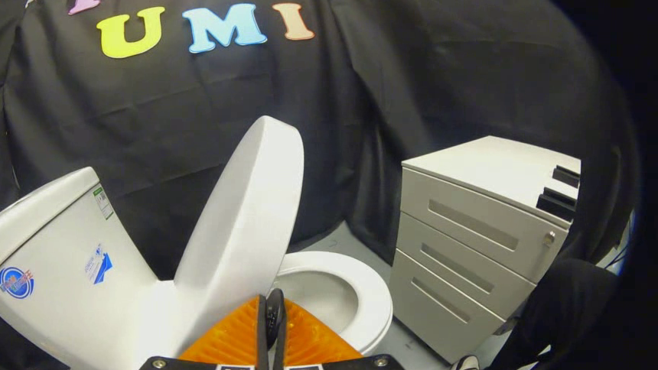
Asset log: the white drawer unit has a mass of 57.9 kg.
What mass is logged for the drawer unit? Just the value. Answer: 57.9 kg
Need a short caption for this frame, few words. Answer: Toilet and drawer unit against black cloth
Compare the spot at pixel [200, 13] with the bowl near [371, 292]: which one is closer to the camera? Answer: bowl near [371, 292]
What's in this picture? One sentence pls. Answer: A wrist-style camera view shows orange gripper fingers in front of a white toilet, with a white drawer unit to the right and colorful letters on a black cloth backdrop.
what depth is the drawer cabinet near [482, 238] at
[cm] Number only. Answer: 36.8
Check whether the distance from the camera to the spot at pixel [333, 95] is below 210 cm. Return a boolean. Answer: True
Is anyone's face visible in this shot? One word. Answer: No
